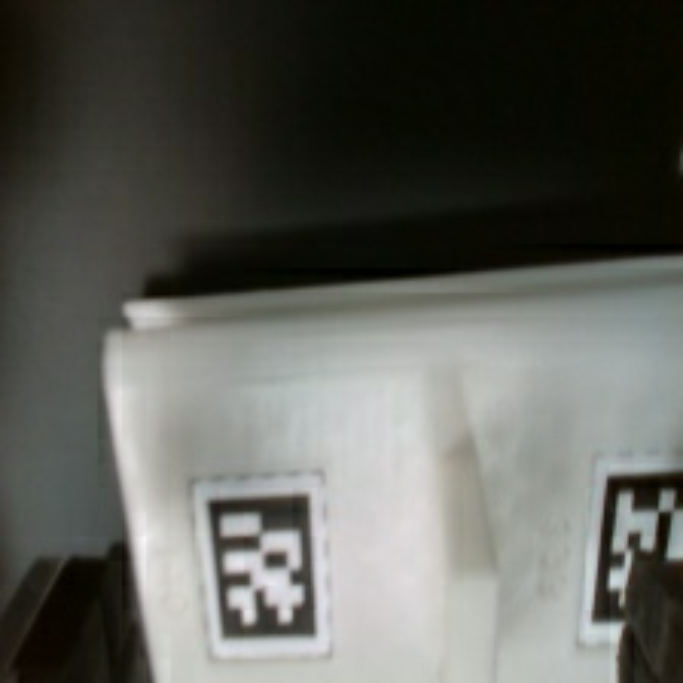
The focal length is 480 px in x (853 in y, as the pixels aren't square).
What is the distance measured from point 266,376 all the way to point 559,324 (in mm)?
51

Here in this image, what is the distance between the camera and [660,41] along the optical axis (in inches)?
3.25

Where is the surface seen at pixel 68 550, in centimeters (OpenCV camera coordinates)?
(-6.6, 2.9, 11.5)

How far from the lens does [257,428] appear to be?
89 millimetres

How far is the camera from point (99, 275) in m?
0.098

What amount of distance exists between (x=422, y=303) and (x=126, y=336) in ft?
0.177

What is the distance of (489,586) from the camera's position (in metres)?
0.072

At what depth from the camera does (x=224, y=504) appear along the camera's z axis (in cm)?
9.3

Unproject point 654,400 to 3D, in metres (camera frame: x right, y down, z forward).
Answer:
(0.054, 0.006, 0.084)

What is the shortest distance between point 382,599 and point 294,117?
0.056 meters

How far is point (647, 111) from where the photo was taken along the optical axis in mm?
85

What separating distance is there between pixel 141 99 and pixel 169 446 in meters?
0.037

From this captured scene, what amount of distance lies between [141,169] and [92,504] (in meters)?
0.048

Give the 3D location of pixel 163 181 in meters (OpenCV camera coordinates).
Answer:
(-0.035, -0.017, 0.093)

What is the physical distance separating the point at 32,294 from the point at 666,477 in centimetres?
12.4

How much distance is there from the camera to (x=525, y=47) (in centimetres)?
8.4

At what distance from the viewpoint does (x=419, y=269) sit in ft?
0.310

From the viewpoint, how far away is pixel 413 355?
8.5 centimetres
